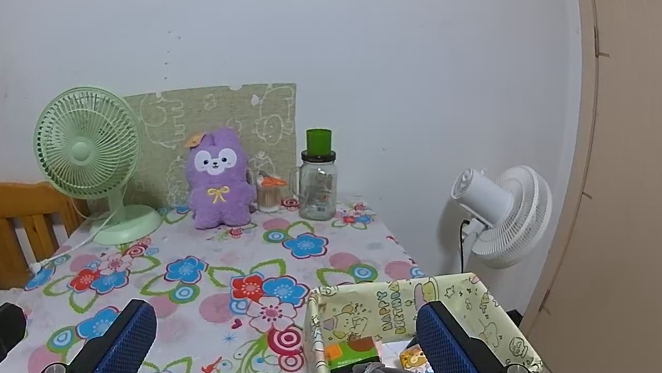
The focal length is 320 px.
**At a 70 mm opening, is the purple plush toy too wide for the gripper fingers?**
yes

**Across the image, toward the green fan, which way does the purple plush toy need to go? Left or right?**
left

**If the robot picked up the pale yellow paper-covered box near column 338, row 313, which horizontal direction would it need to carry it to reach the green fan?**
left

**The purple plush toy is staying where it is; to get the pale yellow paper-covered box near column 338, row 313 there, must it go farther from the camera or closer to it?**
farther

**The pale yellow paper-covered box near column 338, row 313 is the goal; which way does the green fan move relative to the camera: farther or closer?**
closer

